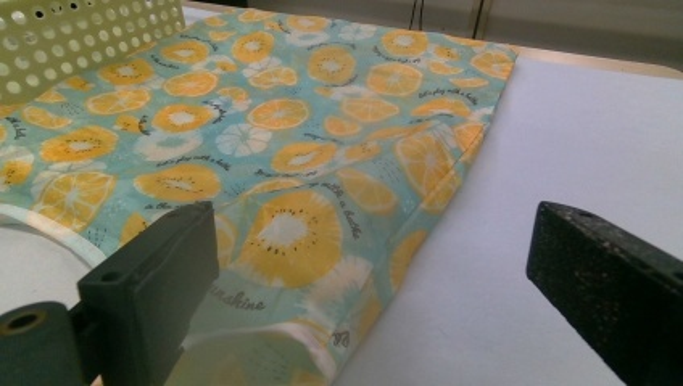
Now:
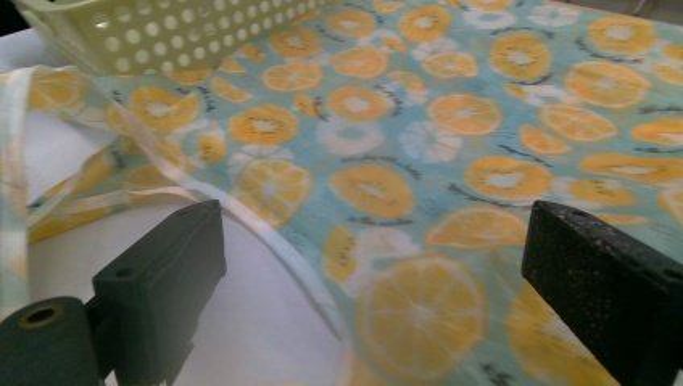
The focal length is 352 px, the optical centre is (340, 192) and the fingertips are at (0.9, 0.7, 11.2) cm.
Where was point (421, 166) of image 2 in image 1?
[233, 159]
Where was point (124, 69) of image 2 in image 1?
out of view
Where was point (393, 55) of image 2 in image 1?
[224, 75]
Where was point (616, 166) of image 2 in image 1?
[390, 135]
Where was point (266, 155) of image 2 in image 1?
[75, 169]
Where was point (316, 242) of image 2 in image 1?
[114, 233]
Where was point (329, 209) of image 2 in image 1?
[128, 203]
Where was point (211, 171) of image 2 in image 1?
[14, 192]
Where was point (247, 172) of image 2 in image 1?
[51, 186]
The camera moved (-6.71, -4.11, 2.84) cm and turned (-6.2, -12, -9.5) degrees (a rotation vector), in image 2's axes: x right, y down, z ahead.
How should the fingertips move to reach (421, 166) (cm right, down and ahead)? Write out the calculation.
In image 1: (233, 159)
Lens distortion: small
Corrected for the turn = (233, 159) rotated by (6.2, 12, 9.5) degrees = (318, 111)
Shift in x = 318 - 421 = -103 px
Pixels from centre = 318 - 340 = -22 px
Depth = (focal length * move right - pixels from centre * move ahead) / shift = (352 * (-6.71) - (-22) * 2.84) / (-103) = (-2361.92 - (-62.48)) / (-103) = -2299.44 / (-103) = 22.3 cm
Right of the camera = (x - centre x) * depth / focal length = (421 - 340) * 22.3 / 352 = 5.1 cm
Down from the camera = (y - centre y) * depth / focal length = (166 - 192) * 22.3 / 352 = -1.6 cm
From the fingertips = (right, down, depth) - fingertips = (5.1, -1.6, 22.3) - (0.9, 0.7, 11.2) = (4.2, -2.3, 11.1) cm
Between the fingers? no
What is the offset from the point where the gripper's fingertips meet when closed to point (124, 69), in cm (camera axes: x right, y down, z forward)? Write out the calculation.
In image 1: out of view, so can't triangulate
Depth by eye ~ 25.6 cm
Right of the camera ~ -15.9 cm
Down from the camera ~ -9.0 cm
From the fingertips = (right, down, depth) - fingertips = (-15.9, -9.0, 25.6) - (0.9, 0.7, 11.2) = (-16.8, -9.7, 14.4) cm
Between the fingers? no
